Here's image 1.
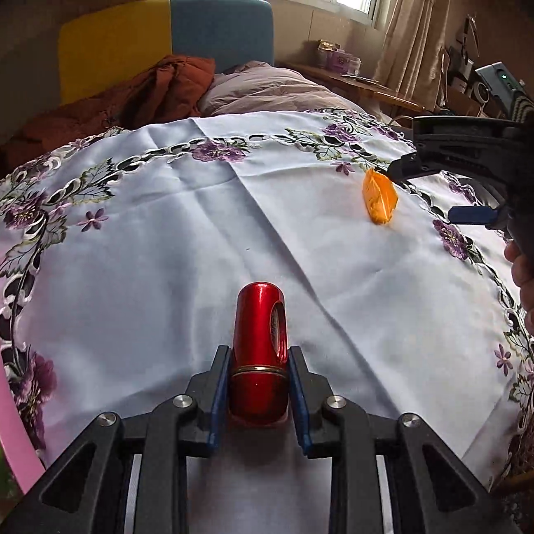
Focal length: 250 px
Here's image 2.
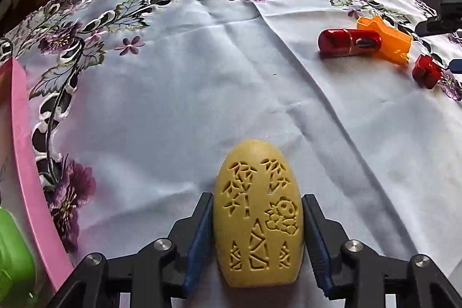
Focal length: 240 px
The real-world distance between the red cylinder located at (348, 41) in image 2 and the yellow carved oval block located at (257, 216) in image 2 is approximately 17.4cm.
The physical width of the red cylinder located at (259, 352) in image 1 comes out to 2.5cm.
